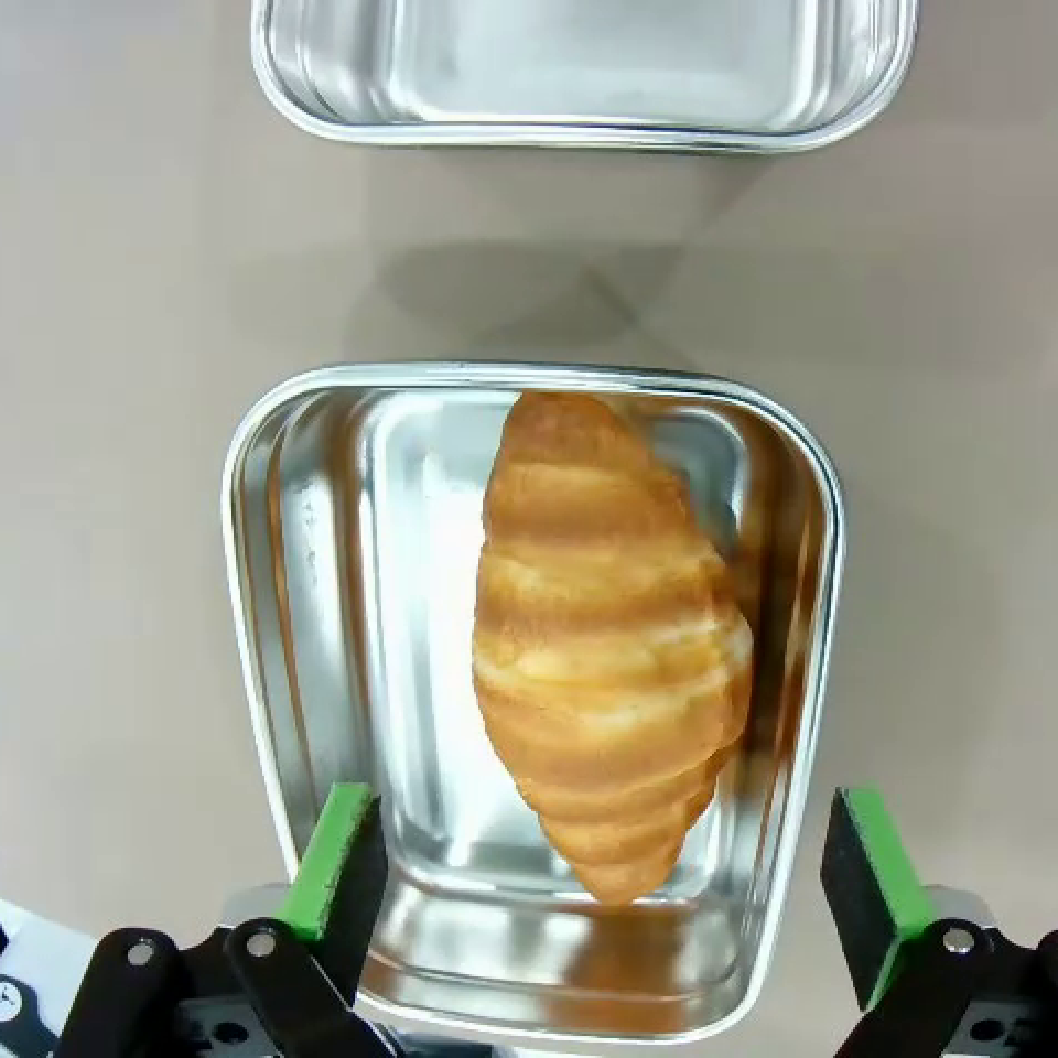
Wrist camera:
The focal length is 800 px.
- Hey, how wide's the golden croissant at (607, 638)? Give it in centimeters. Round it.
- about 7 cm
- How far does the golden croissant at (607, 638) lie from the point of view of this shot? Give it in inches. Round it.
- about 7 in
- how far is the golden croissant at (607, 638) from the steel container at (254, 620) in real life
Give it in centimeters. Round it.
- about 8 cm
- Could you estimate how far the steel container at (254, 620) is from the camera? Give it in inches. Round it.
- about 7 in
